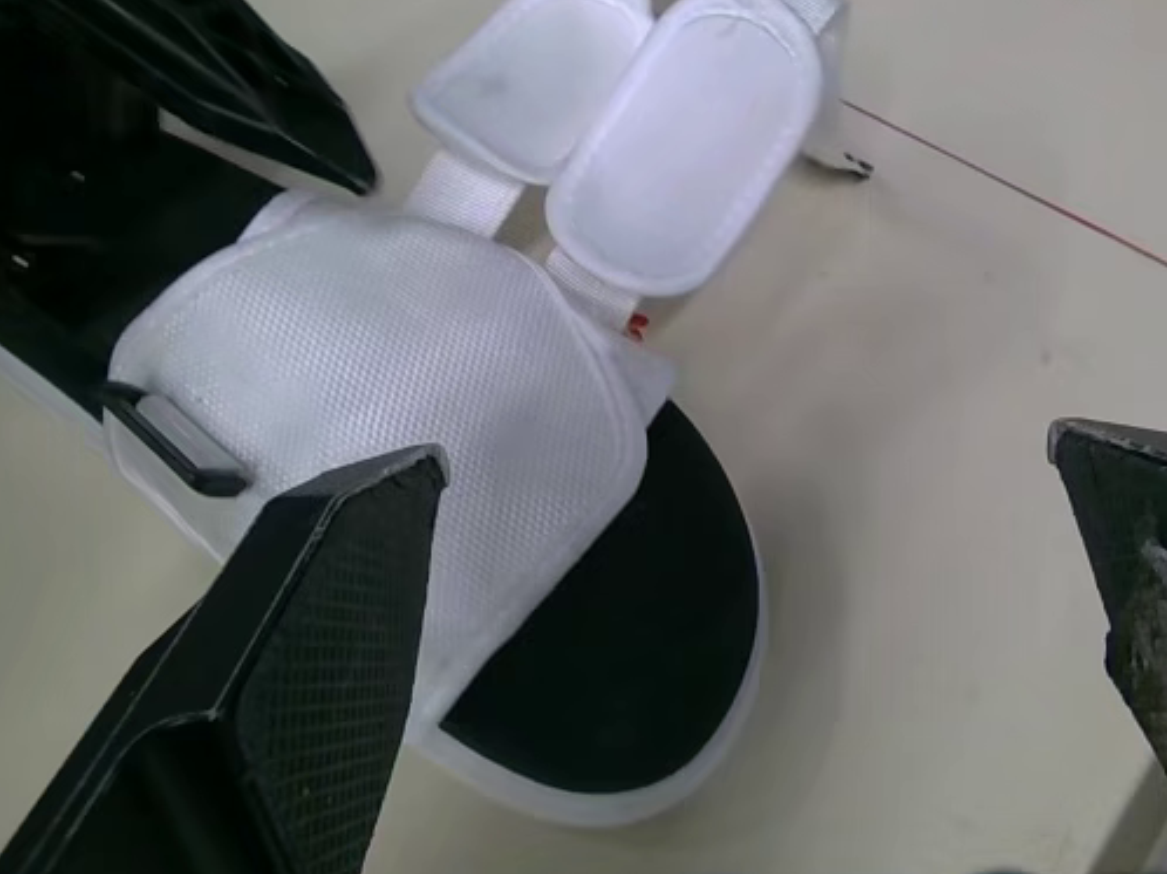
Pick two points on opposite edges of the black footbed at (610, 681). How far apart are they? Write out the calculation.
Actual size ~ 7.1 cm
Edge pixels: (541, 781), (737, 501)
Size in pixels = sqrt((737 - 541)**2 + (781 - 501)**2) = 342 px
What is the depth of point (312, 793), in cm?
6.8
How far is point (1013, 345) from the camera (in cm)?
27.1
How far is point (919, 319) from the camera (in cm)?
27.4
